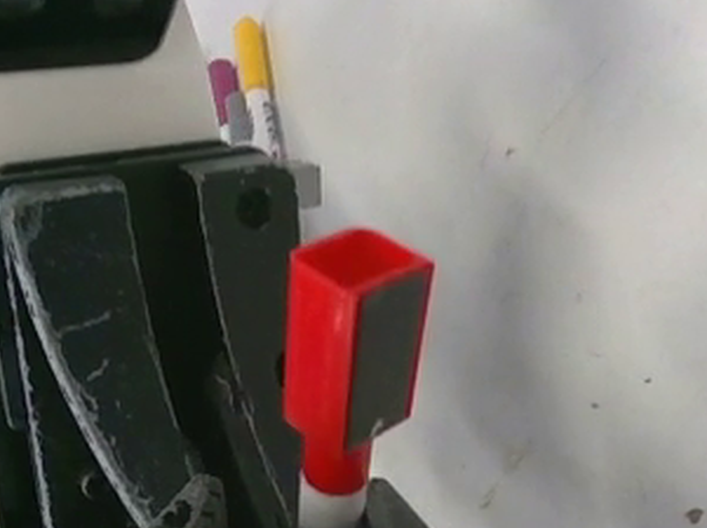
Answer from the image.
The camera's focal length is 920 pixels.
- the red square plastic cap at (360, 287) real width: 1.7 cm.
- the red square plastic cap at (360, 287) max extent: 3.6 cm.
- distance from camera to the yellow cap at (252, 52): 38.2 cm.
